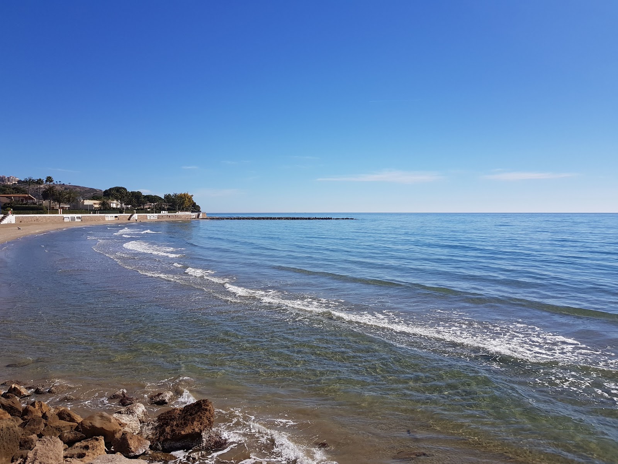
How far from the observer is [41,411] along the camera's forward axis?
559 cm

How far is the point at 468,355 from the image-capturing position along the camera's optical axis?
381 inches

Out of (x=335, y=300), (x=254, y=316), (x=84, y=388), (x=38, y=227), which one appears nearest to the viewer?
(x=84, y=388)

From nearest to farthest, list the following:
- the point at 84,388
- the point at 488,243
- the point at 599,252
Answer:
the point at 84,388
the point at 599,252
the point at 488,243

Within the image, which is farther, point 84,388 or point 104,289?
point 104,289

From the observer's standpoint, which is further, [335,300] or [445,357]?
[335,300]

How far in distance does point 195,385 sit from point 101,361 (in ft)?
9.36

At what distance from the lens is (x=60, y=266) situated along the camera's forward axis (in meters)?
24.4

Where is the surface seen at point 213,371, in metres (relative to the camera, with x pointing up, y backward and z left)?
(-3.12, -8.46, 2.15)

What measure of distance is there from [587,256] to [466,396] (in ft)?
97.9

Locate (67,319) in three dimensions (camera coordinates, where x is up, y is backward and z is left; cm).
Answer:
(-287, -1230, 788)

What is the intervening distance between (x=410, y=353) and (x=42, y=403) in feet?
25.4

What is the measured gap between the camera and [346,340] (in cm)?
1072

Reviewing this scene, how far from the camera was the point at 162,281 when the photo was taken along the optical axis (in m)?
19.7

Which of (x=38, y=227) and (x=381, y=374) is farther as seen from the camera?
(x=38, y=227)

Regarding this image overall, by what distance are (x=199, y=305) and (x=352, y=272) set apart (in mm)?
10999

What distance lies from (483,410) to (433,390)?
99 cm

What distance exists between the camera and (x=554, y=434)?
612cm

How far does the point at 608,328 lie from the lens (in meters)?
12.1

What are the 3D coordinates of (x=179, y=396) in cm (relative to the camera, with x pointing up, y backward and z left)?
(-312, -715, 246)

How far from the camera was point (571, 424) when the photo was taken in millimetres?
6445

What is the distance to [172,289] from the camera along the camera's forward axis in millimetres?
17828

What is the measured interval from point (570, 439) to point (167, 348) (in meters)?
8.76
